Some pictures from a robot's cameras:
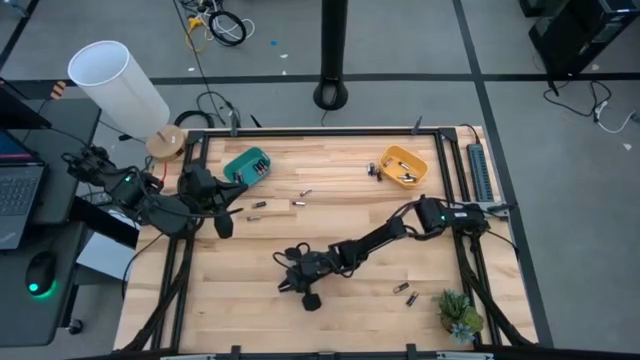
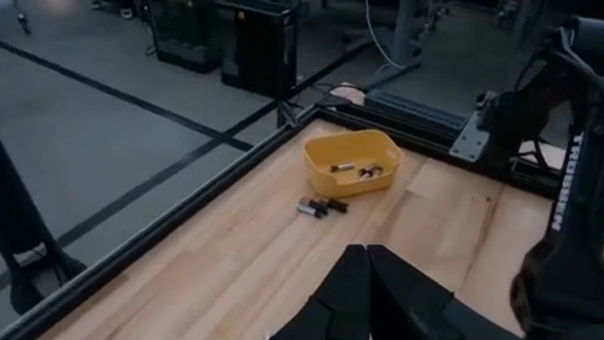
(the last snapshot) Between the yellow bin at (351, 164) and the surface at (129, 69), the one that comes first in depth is the yellow bin at (351, 164).
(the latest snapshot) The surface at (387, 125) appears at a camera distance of 32.9in.
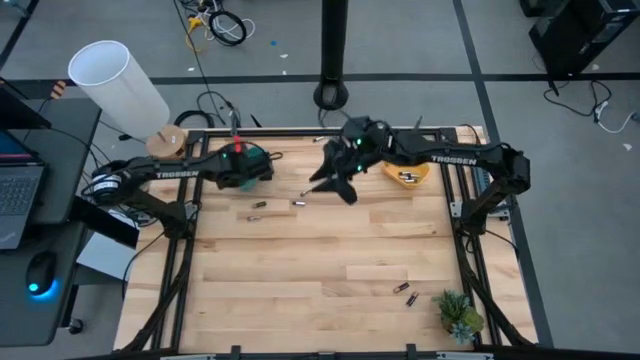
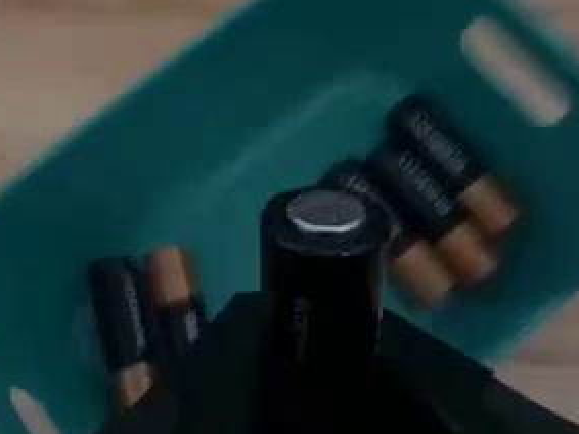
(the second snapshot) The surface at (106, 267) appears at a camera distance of 21.0in.
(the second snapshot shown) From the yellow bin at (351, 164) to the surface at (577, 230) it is 16.6in.
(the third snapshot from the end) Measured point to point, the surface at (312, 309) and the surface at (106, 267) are 21.1in apart.
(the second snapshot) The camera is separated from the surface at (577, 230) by 13.5in.
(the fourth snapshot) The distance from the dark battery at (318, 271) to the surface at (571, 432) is 1.1in.
